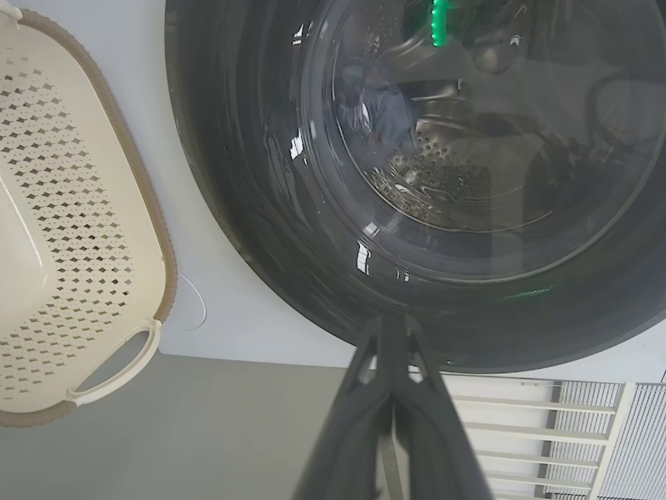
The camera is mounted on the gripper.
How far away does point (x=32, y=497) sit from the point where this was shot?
About 17.9 in

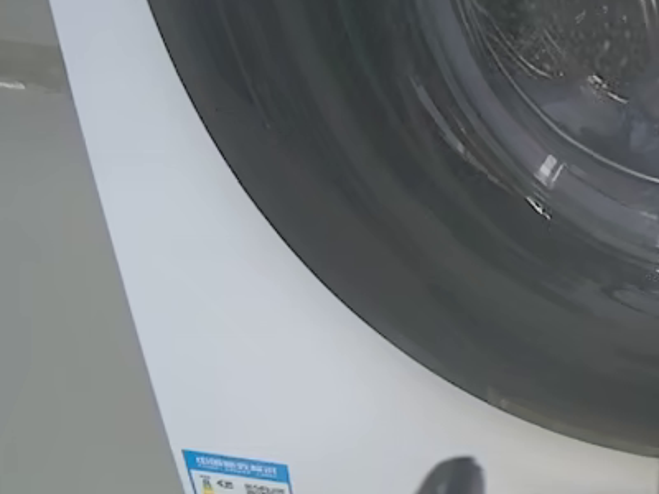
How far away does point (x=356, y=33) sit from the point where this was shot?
About 13.4 in

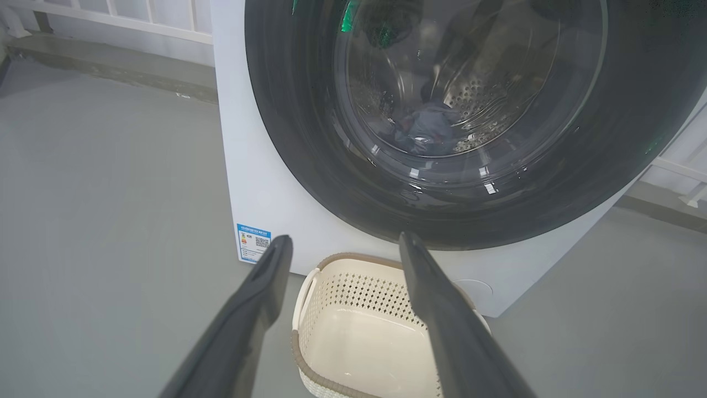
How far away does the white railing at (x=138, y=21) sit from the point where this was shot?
About 38.3 in

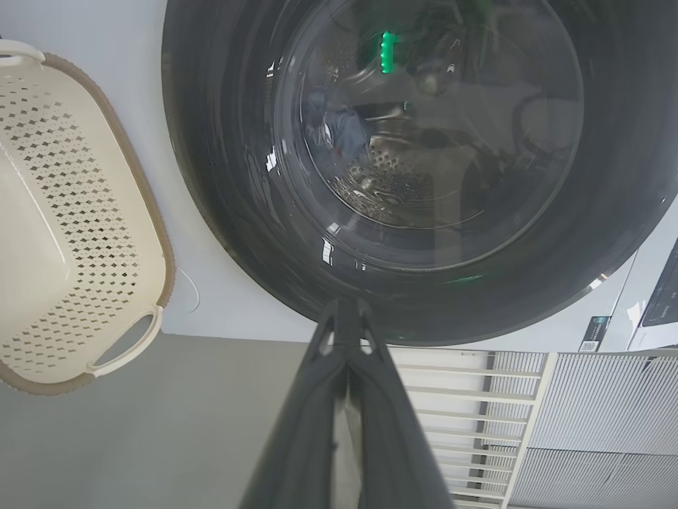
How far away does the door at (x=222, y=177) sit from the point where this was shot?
About 13.8 in

